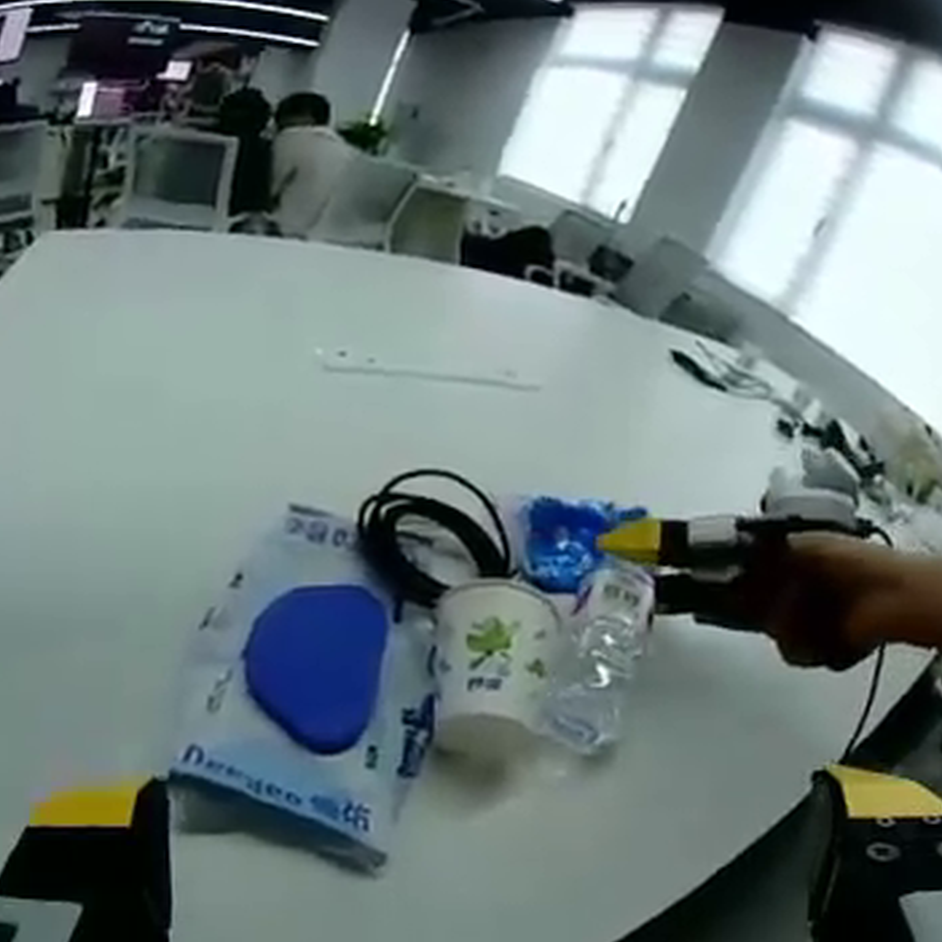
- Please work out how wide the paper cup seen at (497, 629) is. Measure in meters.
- The width of the paper cup seen at (497, 629) is 0.060 meters.
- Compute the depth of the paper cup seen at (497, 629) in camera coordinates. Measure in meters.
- The distance between the lens and the paper cup seen at (497, 629) is 0.289 meters.
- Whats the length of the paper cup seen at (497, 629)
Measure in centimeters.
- In the real world, the longest dimension of the paper cup seen at (497, 629) is about 9.6 centimeters.
